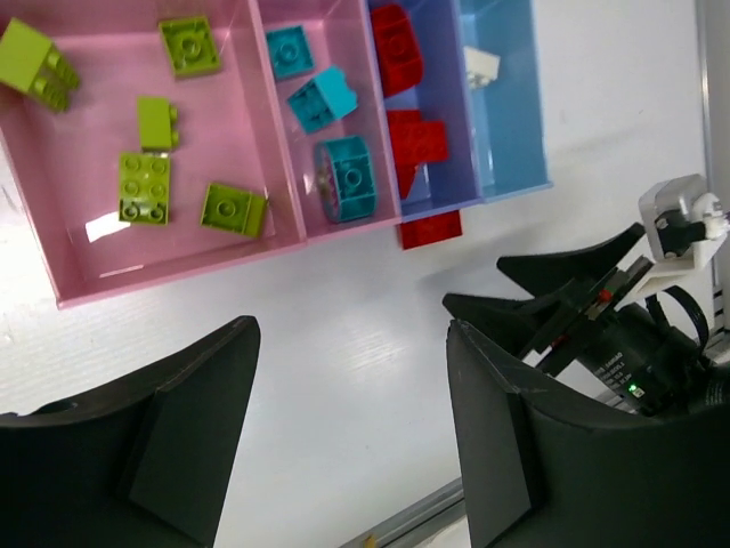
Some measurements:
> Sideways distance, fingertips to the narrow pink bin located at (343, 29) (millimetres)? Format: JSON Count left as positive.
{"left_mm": 12}
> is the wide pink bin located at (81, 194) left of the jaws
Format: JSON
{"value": true}
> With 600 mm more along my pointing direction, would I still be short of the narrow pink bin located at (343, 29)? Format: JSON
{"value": false}
